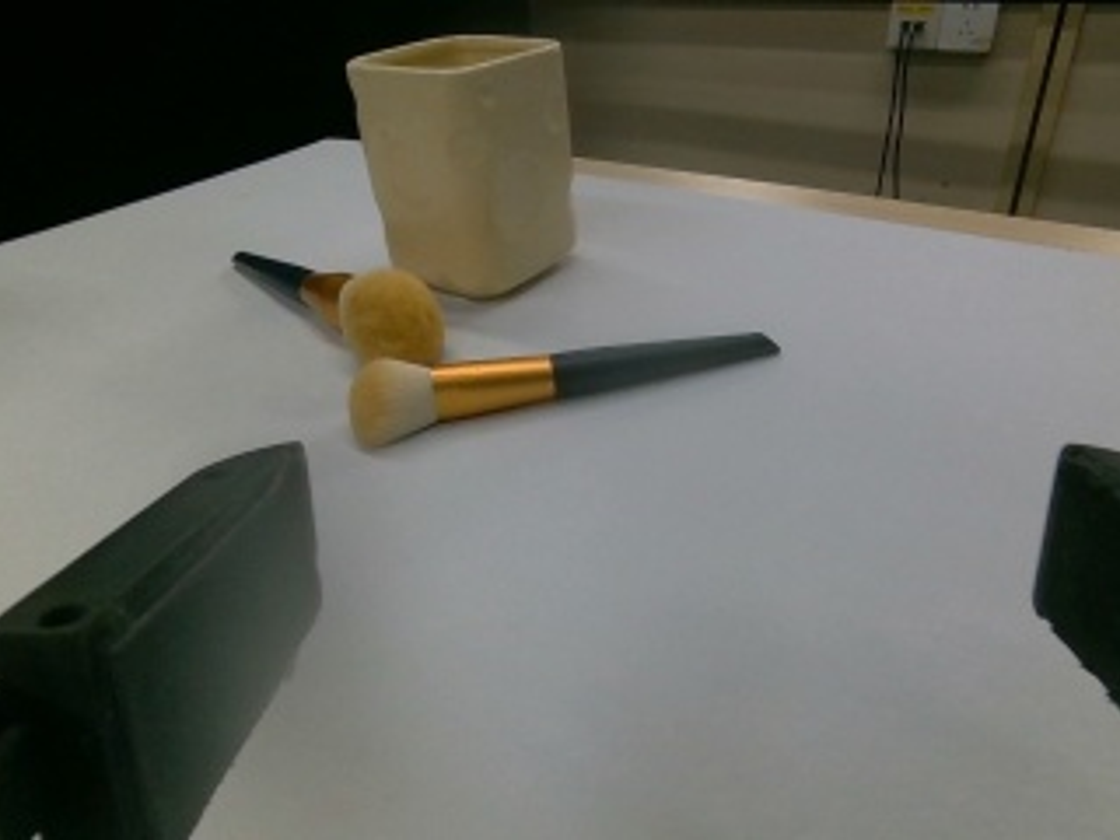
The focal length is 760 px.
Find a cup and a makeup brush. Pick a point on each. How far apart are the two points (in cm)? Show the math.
Cup: pixel (463, 96), depth ≈ 31.8 cm
Makeup brush: pixel (411, 397), depth ≈ 27.5 cm
Offset across the image ≈ 12.8 cm
Depth offset = 31.8 - 27.5 = 4.3 cm
Distance = √(offset across the image² + depth offset²) = √(12.8² + 4.3²) = 13.5 cm
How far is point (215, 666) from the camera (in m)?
0.070
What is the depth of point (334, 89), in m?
0.945
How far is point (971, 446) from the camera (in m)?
0.257
